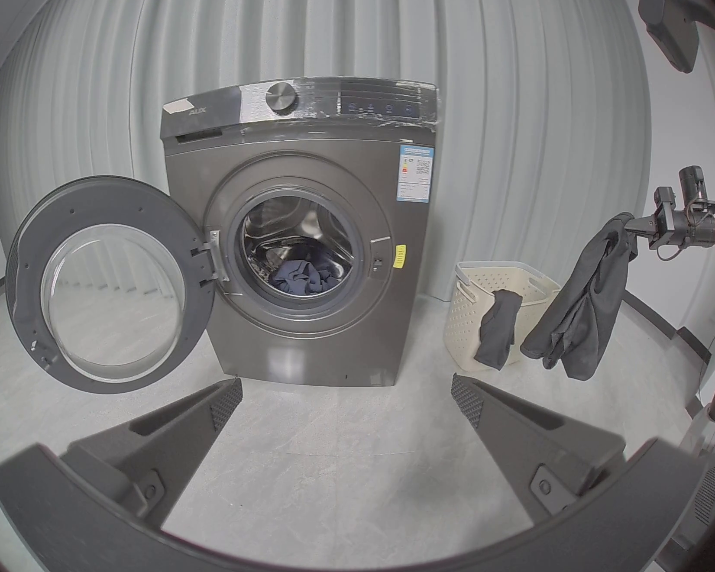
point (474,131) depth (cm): 77.9
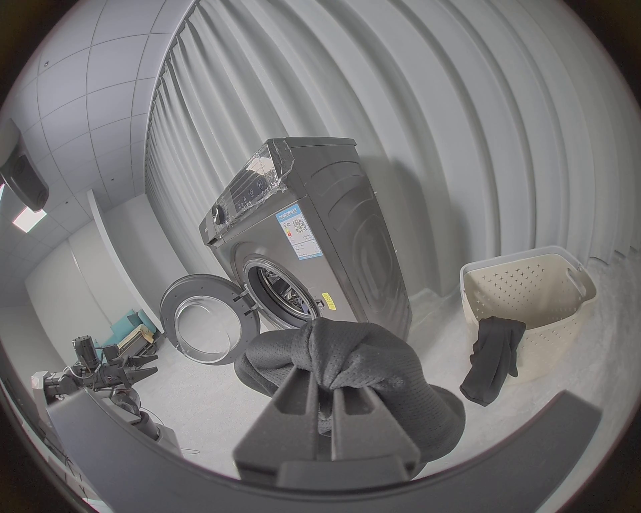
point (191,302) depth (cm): 59.5
